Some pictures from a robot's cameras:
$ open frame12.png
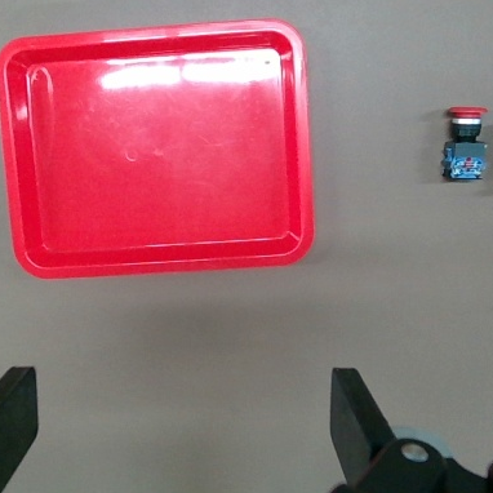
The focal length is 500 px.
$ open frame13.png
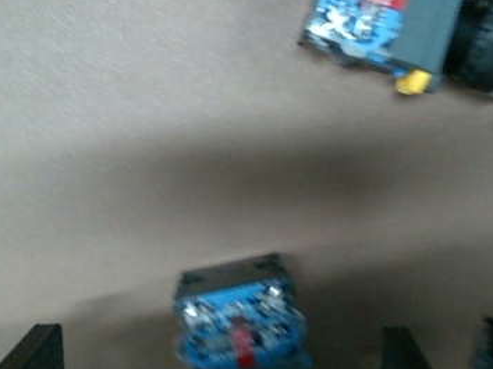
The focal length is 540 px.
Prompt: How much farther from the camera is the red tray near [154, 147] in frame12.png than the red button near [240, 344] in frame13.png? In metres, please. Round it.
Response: 0.41 metres

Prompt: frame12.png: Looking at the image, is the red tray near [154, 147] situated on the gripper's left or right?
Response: left

